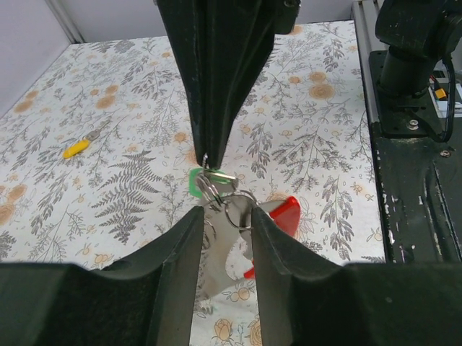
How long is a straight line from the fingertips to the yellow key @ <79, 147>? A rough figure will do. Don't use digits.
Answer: forty-one centimetres
